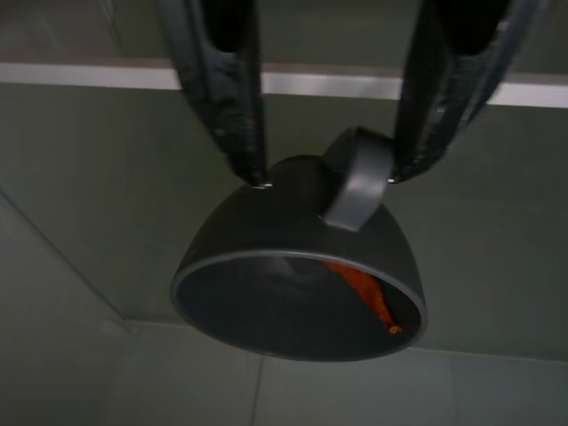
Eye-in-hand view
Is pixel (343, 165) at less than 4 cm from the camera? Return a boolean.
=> false
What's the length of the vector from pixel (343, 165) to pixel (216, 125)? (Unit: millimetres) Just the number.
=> 35
